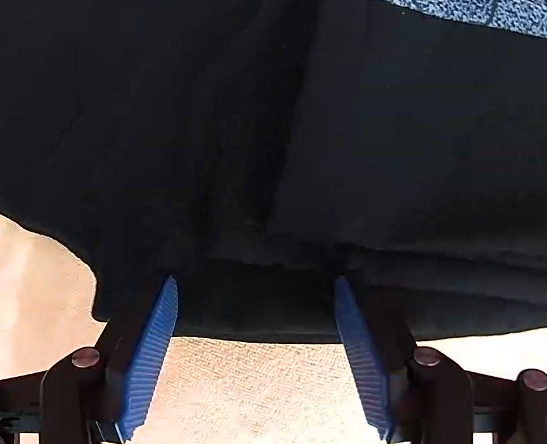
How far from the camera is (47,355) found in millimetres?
181

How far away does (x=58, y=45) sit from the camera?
16.4 centimetres

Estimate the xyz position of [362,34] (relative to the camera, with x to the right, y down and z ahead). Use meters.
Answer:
(0.030, -0.060, 0.114)

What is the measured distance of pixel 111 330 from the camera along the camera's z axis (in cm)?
8.6

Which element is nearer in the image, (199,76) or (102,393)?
(102,393)

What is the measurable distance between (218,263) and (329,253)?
3.9 centimetres

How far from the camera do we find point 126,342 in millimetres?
82

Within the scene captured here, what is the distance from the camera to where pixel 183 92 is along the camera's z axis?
0.145 metres

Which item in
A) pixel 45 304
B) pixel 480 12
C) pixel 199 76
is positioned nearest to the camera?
pixel 480 12

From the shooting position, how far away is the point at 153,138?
0.481 feet

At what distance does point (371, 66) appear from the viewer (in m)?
0.115

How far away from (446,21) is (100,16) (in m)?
0.160

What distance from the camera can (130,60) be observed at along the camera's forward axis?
0.154m

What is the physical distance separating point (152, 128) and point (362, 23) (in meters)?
0.089

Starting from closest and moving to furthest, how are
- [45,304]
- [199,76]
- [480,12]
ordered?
1. [480,12]
2. [199,76]
3. [45,304]

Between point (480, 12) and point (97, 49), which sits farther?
point (97, 49)

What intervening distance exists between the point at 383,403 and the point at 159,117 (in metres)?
0.128

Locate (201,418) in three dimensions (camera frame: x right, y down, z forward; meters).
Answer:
(-0.032, 0.092, 0.163)

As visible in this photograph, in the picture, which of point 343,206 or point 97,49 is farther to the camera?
point 97,49

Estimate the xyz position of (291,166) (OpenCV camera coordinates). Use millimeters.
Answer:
(6, -17, 122)

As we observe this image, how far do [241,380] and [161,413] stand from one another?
0.149 feet

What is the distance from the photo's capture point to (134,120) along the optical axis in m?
0.150

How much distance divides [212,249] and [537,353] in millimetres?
151
